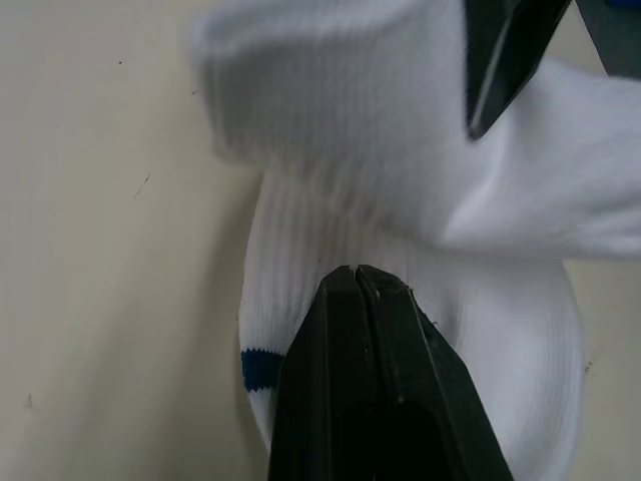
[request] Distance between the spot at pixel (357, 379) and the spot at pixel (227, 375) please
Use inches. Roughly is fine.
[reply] 2
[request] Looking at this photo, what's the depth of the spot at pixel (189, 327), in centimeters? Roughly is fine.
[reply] 10
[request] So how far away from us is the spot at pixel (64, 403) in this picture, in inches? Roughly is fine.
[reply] 4
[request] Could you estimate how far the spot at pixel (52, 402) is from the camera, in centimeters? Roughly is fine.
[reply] 9
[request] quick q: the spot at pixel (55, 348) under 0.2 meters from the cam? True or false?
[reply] true
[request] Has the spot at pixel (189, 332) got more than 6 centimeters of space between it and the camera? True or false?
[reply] true
